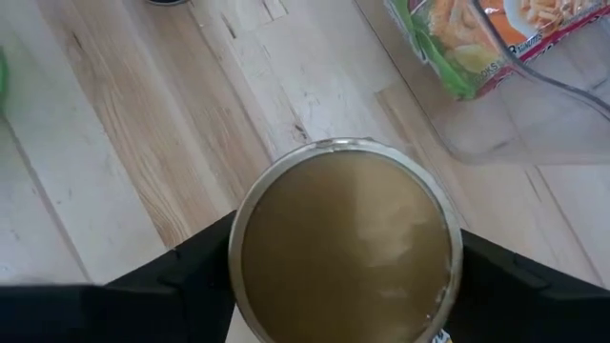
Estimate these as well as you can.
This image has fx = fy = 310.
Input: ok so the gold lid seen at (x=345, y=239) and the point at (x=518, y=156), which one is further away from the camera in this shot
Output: the point at (x=518, y=156)
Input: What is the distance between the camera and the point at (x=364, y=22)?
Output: approx. 200 millimetres
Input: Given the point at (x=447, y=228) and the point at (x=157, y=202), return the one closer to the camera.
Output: the point at (x=447, y=228)
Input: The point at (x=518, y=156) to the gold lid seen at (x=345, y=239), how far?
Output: approx. 184 millimetres
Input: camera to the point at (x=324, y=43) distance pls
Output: approx. 197 millimetres
